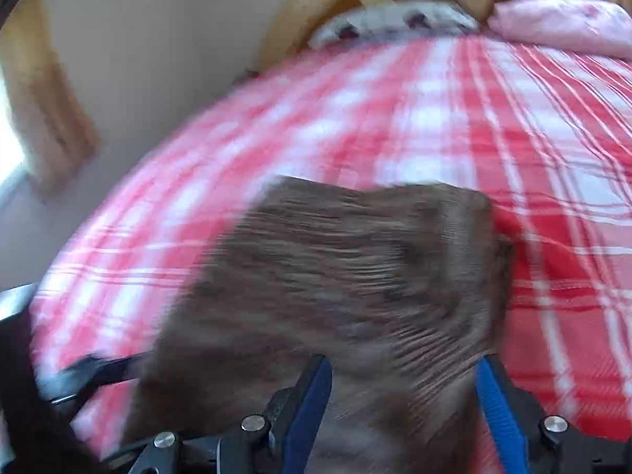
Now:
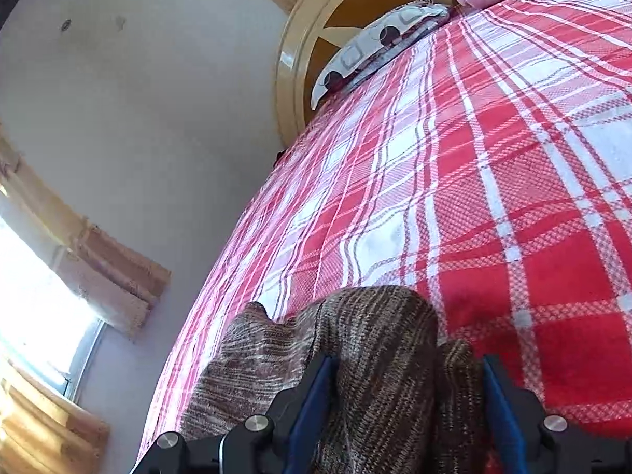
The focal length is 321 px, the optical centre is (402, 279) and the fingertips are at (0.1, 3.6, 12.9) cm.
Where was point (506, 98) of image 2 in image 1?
[524, 128]
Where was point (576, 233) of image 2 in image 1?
[560, 214]
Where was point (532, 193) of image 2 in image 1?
[538, 187]
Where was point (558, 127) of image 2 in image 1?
[558, 162]
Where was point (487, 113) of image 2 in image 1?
[510, 132]
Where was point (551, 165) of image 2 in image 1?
[550, 179]
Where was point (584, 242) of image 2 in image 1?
[563, 219]
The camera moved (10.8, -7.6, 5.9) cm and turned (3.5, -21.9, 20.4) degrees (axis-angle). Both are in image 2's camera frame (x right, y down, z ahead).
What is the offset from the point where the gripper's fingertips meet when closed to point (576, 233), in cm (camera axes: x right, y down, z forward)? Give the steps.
Match in image 1: (560, 214)
Lens distortion: too large to triangulate
Depth ≈ 11.8 cm
Right of the camera ≈ 7.2 cm
Down from the camera ≈ -1.9 cm
Offset = (right, down, depth) − fingertips = (7.2, -1.9, 11.8) − (0.1, 3.6, 12.9) = (7.1, -5.5, -1.1) cm
Is that point where the fingertips would close? no
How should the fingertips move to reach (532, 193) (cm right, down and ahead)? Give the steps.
Match in image 1: (538, 187)
Lens distortion: noticeable, but triangulation still works here
Corrected for the turn = (538, 187) rotated by (-3.5, 21.9, -20.4) degrees = (658, 111)
Parallax in x = 658 − 532 = 126 px
Pixels from centre = 658 − 402 = 256 px
Depth = (focal length × move right − pixels from centre × move ahead) ÷ parallax = (321 × 10.8 − 256 × 5.9) ÷ 126 = (3466.8 − 1510.4) ÷ 126 = 1956.4 ÷ 126 = 15.5 cm
Right of the camera ≈ 6.9 cm
Down from the camera ≈ -4.5 cm
Offset = (right, down, depth) − fingertips = (6.9, -4.5, 15.5) − (0.1, 3.6, 12.9) = (6.8, -8.1, 2.6) cm
Is that point where the fingertips would close? no
